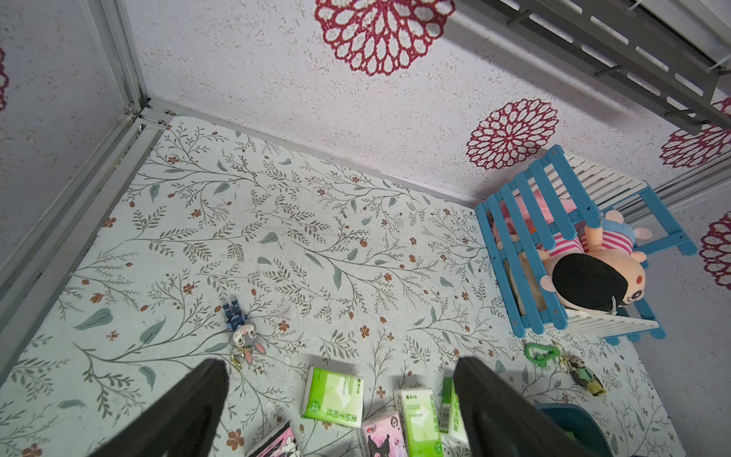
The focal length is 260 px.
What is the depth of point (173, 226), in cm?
38.4
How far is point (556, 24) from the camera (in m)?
0.291
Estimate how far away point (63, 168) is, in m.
0.381
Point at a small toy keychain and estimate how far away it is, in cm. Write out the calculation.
Position in the image: (572, 364)
Opposite edges: (528, 343), (600, 382)
Span in the image = sqrt((600 - 528)^2 + (382 - 343)^2) = 82 px
Actual span ≈ 15.6 cm
Distance = focal length * actual span / span in the image = 260 * 15.6 / 82 = 49.5 cm
